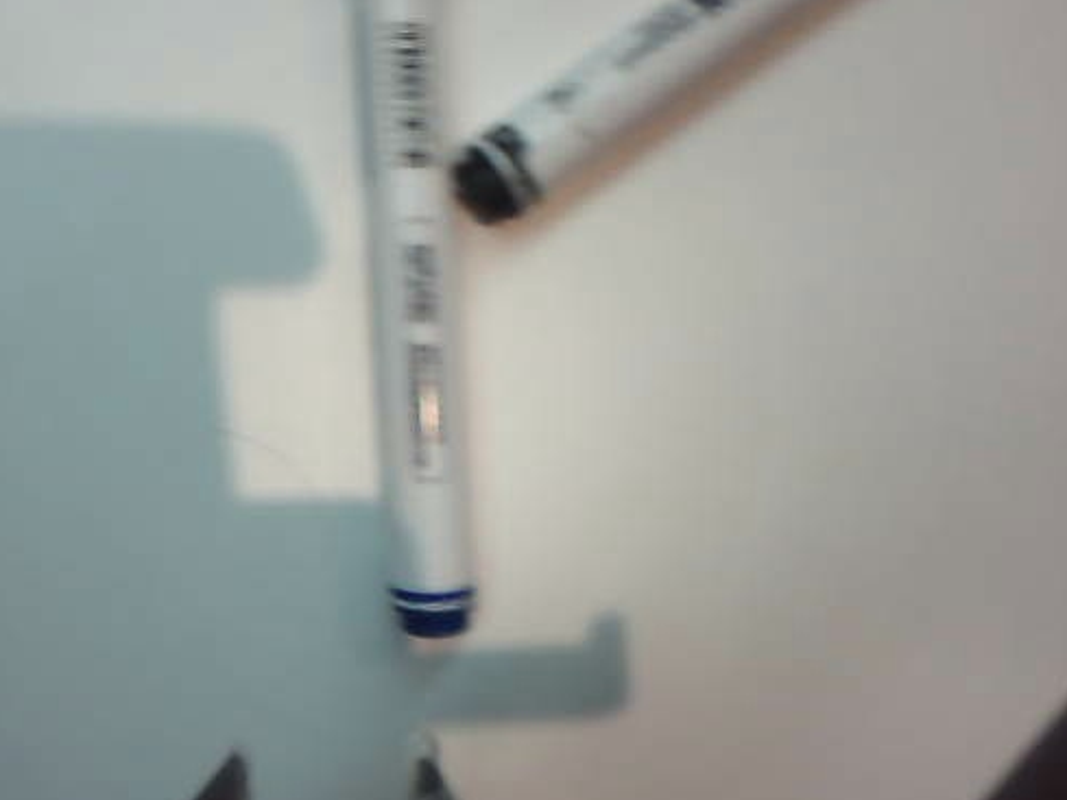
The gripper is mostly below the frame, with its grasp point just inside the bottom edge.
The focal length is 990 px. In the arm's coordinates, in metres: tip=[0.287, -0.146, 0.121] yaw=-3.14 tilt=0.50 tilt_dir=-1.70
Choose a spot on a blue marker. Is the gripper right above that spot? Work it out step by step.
Blue marker: pixel (413, 291)
Spot straight below the gripper: (341, 592)
Error right in the image ≈ 0.012 m
Error up in the image ≈ 0.056 m
Image right, in the arm's axes = (cos(yaw), sin(yaw)) = (cos(-3.14), sin(-3.14)) = (-1.000, -0.002)
Image up, in the arm's axes = (-sin(yaw), cos(yaw)) = (0.002, -1.000)
Move = error right × image right + error up × image up = 0.012 × (-1.000, -0.002) + 0.056 × (0.002, -1.000) = (-0.012, -0.056) m
Target = tip + move = (0.287, -0.146) + (-0.012, -0.056) = (0.275, -0.202) m
Length of the move = √((-0.012)² + (-0.056)²) = 0.057 m
Lined up (within 0.02 m)? 0.057 ≥ 0.02, so no
